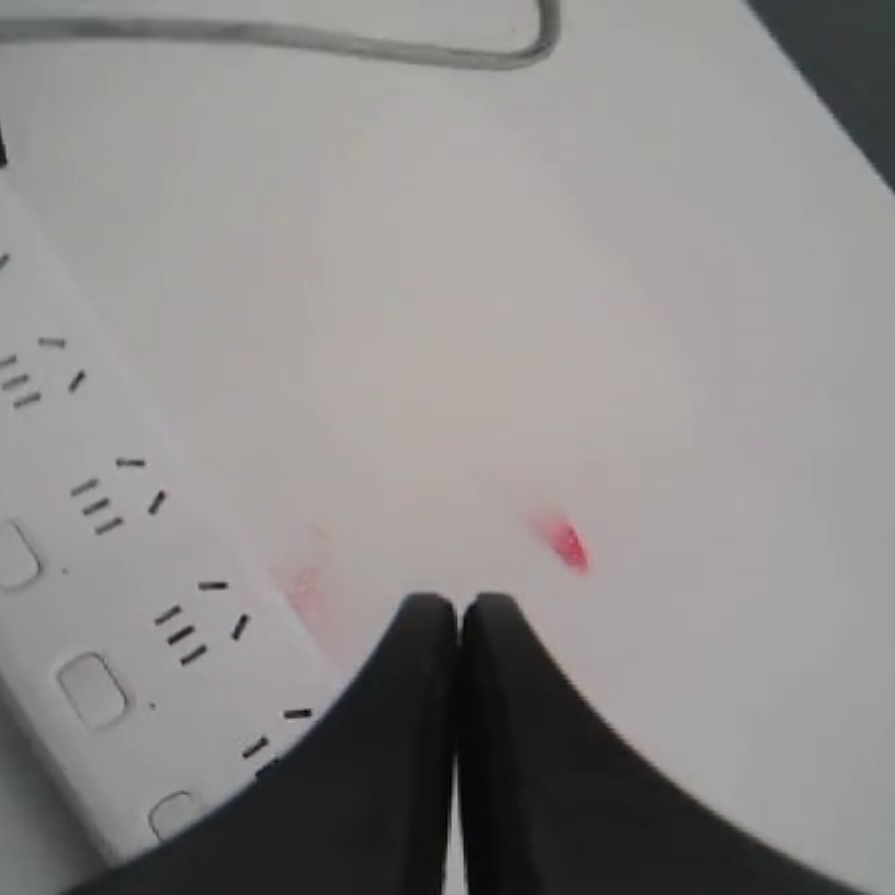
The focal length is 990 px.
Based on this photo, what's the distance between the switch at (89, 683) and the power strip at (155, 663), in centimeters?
1.7 centimeters

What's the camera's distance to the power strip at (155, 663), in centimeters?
26.2 centimeters

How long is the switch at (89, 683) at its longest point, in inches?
0.7 inches

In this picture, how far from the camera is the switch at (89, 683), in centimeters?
25.4 centimeters

